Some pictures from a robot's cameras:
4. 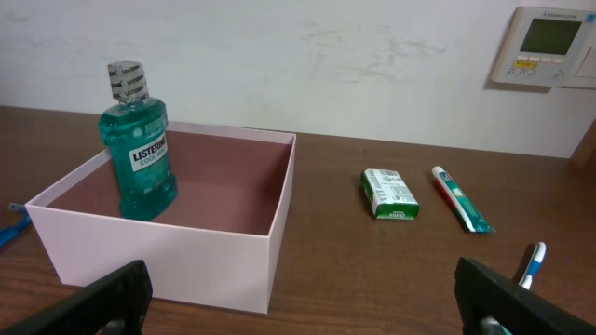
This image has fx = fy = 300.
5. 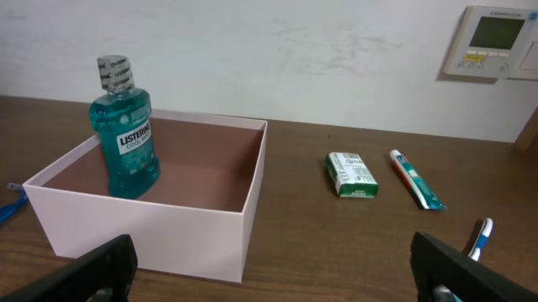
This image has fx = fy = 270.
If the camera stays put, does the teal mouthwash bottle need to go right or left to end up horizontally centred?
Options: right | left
right
